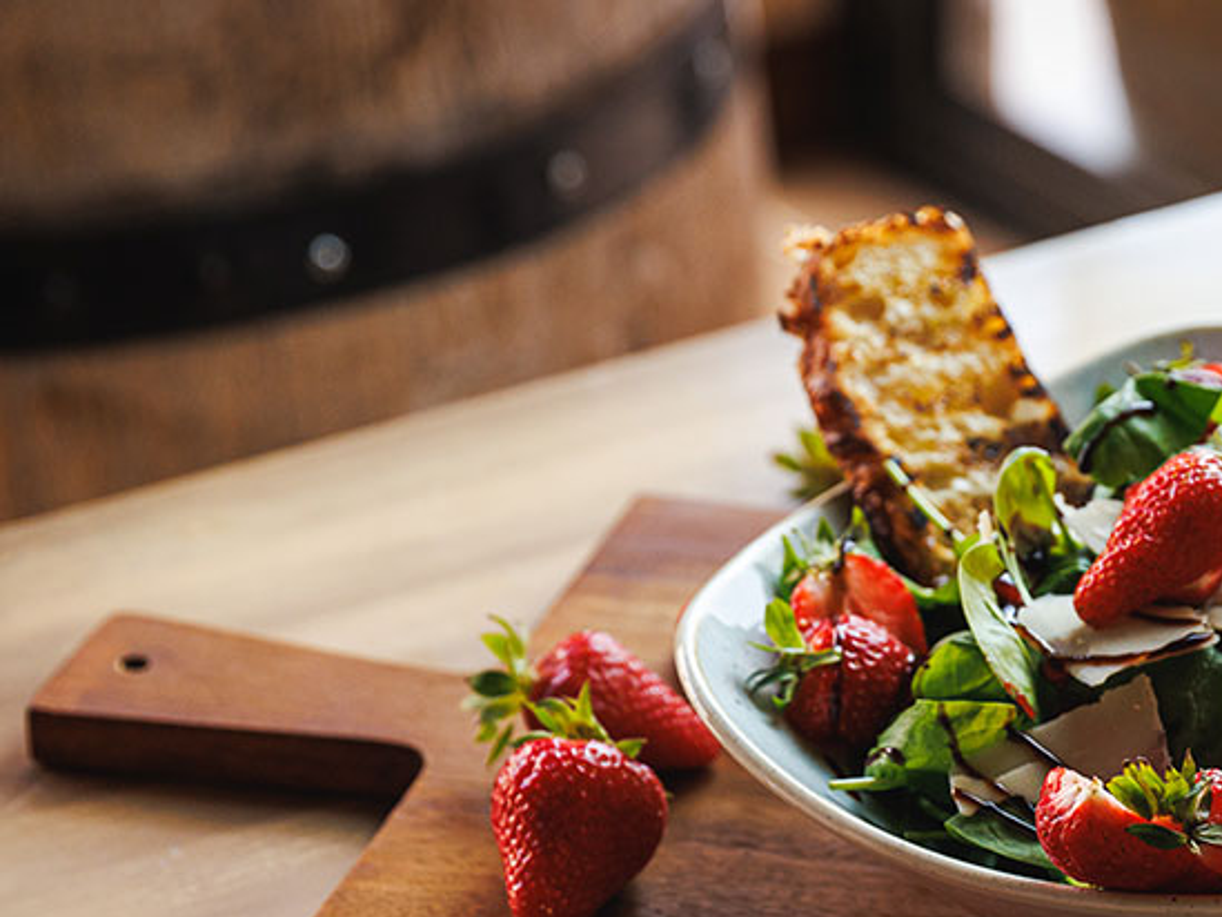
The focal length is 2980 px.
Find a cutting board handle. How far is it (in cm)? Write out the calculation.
Position in the image: (245, 713)
Opposite edges: (36, 695), (468, 731)
Size in pixels = sqrt((468 - 36)^2 + (731 - 695)^2) = 433 px
Real size ≈ 10.2 cm
Depth = focal length * real size / size in pixels = 2980 * 10.2 / 433 = 70.2 cm
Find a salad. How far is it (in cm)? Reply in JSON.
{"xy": [1205, 644], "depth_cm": 59.0}
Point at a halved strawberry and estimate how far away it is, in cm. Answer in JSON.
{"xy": [1165, 831], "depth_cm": 53.9}
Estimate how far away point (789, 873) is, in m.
0.641
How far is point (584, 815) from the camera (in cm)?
61.2
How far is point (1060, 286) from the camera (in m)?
0.934
